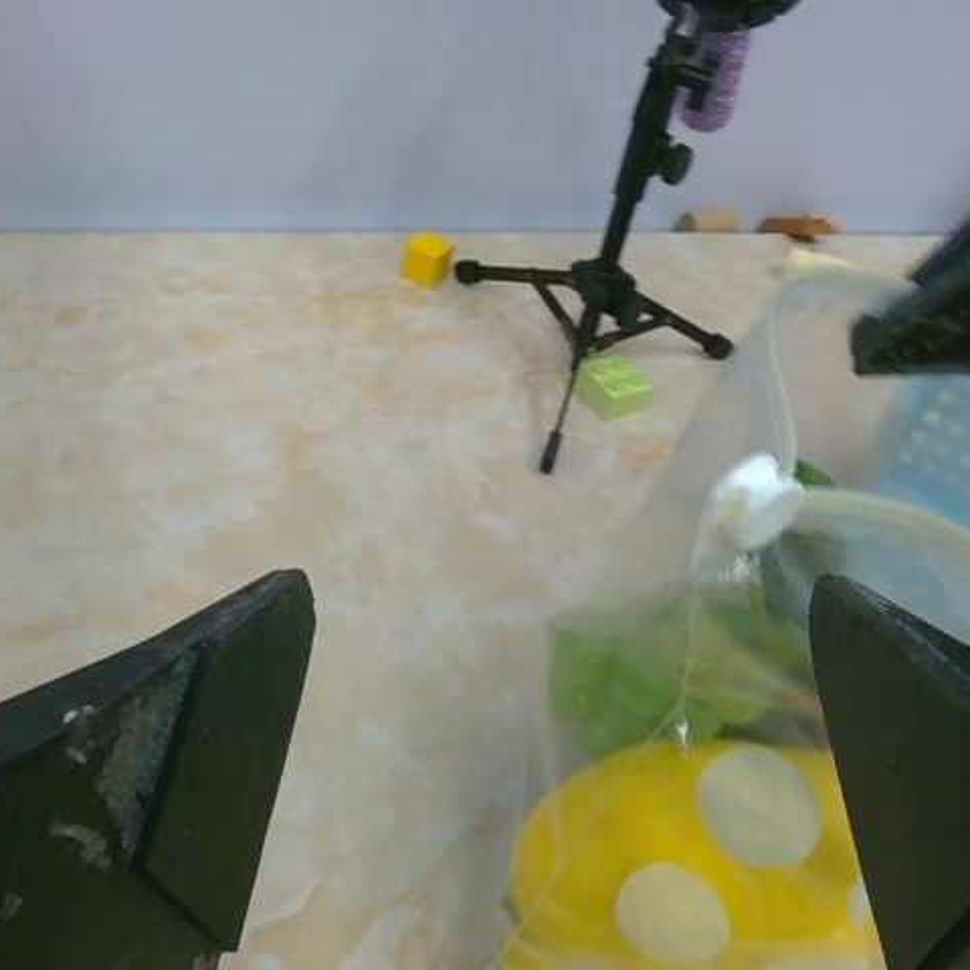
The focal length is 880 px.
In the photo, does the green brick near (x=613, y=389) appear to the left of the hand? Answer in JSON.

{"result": false}

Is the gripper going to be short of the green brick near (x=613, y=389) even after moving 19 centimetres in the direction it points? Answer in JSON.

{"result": true}

